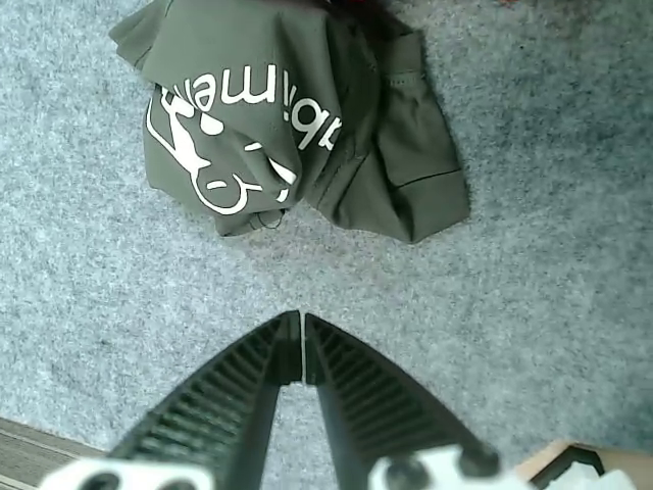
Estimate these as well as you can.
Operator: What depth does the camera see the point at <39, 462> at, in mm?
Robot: approximately 1301 millimetres
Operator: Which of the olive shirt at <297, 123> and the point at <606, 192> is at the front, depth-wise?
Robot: the olive shirt at <297, 123>
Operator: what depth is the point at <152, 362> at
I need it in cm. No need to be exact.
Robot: approximately 29 centimetres
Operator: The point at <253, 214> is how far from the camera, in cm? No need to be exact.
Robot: approximately 22 centimetres
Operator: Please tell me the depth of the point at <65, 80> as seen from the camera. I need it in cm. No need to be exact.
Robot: approximately 27 centimetres
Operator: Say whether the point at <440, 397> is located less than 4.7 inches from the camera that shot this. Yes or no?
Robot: no
